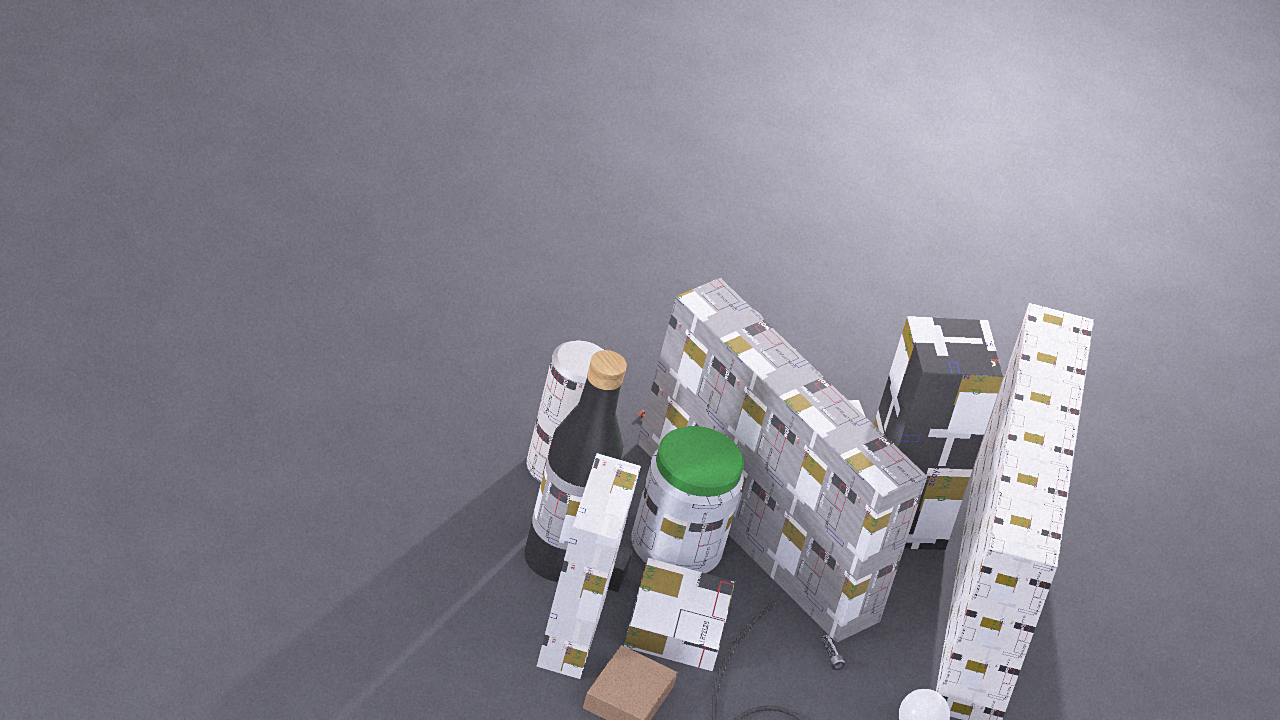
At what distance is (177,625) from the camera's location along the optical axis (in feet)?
12.831

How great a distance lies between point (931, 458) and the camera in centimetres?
406.9

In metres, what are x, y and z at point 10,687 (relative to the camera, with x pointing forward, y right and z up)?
(3.825, -0.509, -0.265)

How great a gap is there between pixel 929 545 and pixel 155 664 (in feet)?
2.328

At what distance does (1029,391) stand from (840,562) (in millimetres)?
218

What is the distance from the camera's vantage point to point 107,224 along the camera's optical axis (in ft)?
13.955

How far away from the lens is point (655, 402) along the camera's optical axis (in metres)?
4.134

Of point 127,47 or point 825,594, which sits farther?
point 127,47

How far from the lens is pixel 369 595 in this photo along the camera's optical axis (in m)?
3.978

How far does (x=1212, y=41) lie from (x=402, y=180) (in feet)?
2.962

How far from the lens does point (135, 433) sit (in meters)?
4.066

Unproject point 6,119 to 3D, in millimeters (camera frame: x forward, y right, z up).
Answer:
(4332, -580, 220)

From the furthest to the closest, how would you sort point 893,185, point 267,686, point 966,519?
point 893,185, point 966,519, point 267,686

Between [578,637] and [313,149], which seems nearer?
[578,637]

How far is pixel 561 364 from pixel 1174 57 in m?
0.977

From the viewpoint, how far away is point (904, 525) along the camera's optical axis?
13.070 ft

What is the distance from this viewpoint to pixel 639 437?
4170 mm
